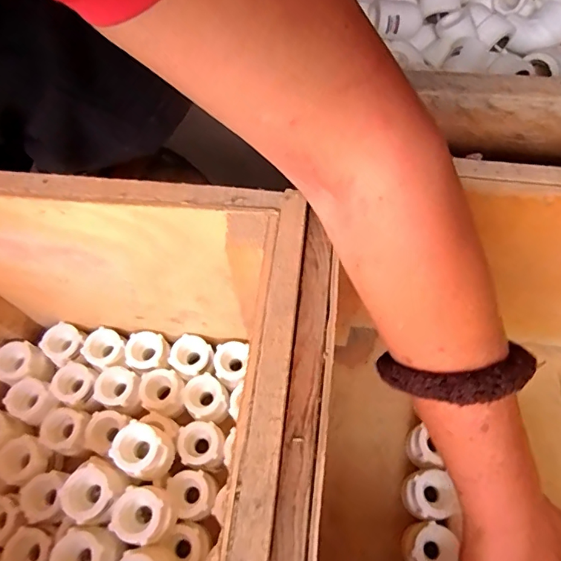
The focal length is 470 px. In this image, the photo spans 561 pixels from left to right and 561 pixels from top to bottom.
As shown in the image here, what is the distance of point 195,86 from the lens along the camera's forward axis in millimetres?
181

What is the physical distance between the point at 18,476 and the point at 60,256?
212mm

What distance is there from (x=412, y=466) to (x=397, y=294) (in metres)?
0.276

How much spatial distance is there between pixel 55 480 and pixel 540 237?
0.424m

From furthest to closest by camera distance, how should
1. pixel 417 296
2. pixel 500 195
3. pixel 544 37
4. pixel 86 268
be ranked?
pixel 544 37 → pixel 86 268 → pixel 500 195 → pixel 417 296

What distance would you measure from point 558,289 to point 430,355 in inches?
7.66

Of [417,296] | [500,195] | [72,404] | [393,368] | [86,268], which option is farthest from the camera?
[72,404]

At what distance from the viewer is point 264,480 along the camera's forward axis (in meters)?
0.201

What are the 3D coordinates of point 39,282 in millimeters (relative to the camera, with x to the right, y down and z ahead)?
(-193, 2, 381)

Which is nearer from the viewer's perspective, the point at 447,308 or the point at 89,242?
the point at 447,308

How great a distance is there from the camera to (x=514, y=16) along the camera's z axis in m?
0.544

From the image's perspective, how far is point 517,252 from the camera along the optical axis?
332 millimetres

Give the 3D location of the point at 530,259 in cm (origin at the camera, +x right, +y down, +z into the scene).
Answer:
(17.8, -1.5, 33.7)

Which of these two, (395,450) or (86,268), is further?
(395,450)

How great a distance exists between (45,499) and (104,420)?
3.06 inches

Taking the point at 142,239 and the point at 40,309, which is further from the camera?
the point at 40,309

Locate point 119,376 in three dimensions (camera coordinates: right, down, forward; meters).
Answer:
(-0.153, 0.091, 0.451)

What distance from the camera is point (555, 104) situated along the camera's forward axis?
30.4cm

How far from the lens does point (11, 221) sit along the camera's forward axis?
0.299 metres

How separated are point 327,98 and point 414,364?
140 millimetres

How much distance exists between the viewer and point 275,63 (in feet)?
0.548

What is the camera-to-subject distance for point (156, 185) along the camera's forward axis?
0.274 metres

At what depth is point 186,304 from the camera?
39.1 cm
